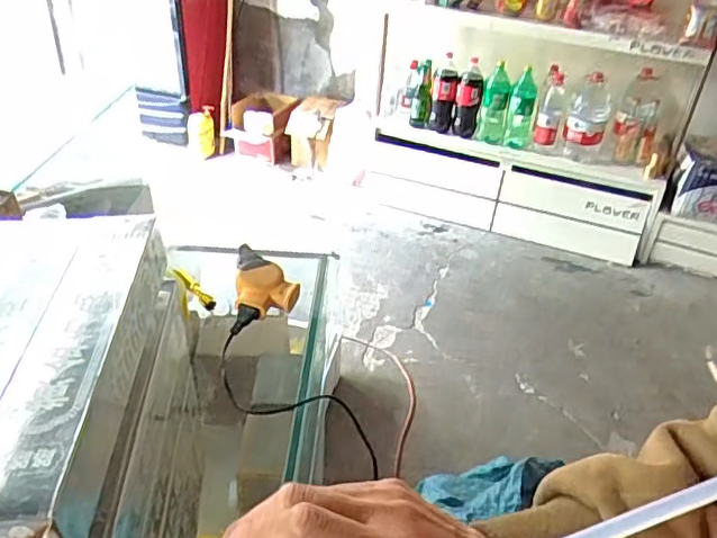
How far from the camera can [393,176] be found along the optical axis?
256.8 cm

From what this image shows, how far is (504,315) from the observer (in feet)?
7.053

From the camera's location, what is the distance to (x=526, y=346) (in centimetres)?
203.9

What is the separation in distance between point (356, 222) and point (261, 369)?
1.689 metres

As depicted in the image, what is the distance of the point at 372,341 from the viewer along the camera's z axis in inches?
75.21

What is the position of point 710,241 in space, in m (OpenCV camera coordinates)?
(1.417, -0.111, 2.559)

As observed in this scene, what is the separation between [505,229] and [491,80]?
65.3 centimetres

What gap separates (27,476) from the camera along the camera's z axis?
25.6cm

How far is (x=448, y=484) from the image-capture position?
1183mm

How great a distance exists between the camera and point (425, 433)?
1713 millimetres

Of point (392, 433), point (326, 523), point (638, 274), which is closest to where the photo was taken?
point (326, 523)

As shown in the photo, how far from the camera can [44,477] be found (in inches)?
10.10

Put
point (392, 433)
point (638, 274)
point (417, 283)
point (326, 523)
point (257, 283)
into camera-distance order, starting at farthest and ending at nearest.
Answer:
point (638, 274) → point (417, 283) → point (392, 433) → point (257, 283) → point (326, 523)

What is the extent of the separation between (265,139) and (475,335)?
119.1cm

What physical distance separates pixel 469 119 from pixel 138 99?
133.6 cm

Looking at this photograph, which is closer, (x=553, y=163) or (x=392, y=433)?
(x=392, y=433)

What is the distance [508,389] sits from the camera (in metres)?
1.856

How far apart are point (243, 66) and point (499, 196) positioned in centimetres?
120.4

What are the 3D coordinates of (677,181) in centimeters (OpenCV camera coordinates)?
(129.1, -35.3, 257.7)

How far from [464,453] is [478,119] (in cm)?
146.8

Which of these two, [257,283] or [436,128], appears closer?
[257,283]

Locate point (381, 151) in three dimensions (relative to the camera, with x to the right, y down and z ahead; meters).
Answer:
(0.094, -0.481, 2.604)

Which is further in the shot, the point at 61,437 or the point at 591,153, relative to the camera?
the point at 591,153
